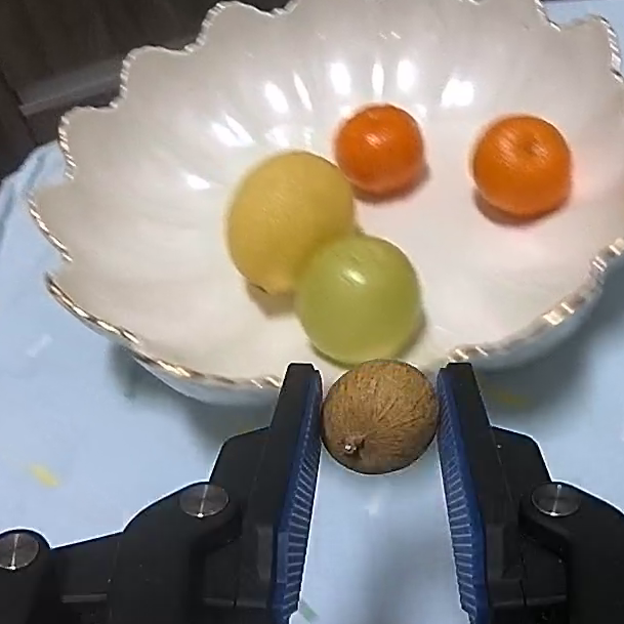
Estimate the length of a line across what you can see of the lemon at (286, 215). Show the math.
True size ≈ 5.9 cm
Opposite edges: (235, 268), (335, 166)
Size in pixels = √((335 − 235)² + (268 − 166)²) = 143 px
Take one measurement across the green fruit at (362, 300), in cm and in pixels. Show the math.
True size ≈ 4.6 cm
Opposite edges: (303, 328), (417, 276)
Size in pixels = √((417 − 303)² + (328 − 276)²) = 125 px
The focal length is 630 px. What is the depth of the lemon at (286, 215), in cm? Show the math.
Distance from the camera = focal length × true size ÷ size in pixels = 630 × 5.9 ÷ 143 = 26.0 cm
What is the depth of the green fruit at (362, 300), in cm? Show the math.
Distance from the camera = focal length × true size ÷ size in pixels = 630 × 4.6 ÷ 125 = 23.2 cm
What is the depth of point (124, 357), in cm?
26.5
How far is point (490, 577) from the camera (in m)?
0.065
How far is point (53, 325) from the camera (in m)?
0.283
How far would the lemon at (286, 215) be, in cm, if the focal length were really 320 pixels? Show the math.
Distance from the camera = focal length × true size ÷ size in pixels = 320 × 5.9 ÷ 143 = 13.2 cm
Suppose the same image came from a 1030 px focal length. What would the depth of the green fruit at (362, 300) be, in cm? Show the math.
Distance from the camera = focal length × true size ÷ size in pixels = 1030 × 4.6 ÷ 125 = 37.9 cm
